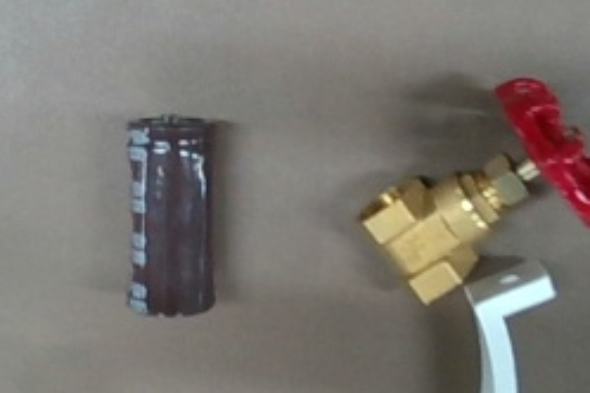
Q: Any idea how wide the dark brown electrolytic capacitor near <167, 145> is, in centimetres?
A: 2.4
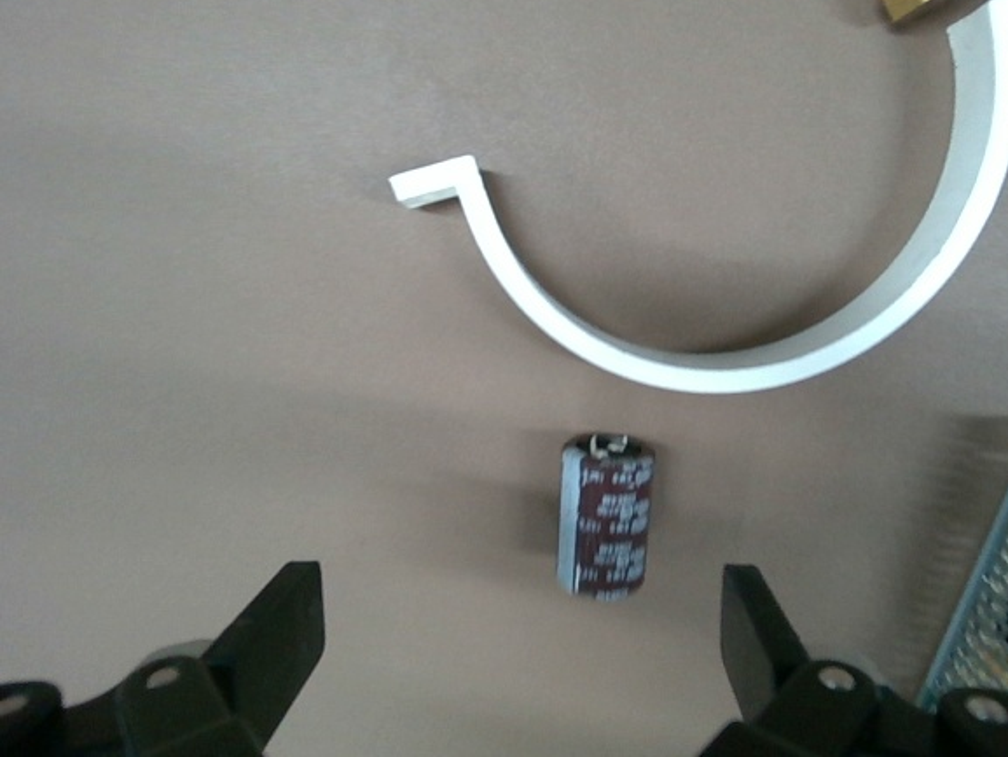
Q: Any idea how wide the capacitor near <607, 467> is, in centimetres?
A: 2.8
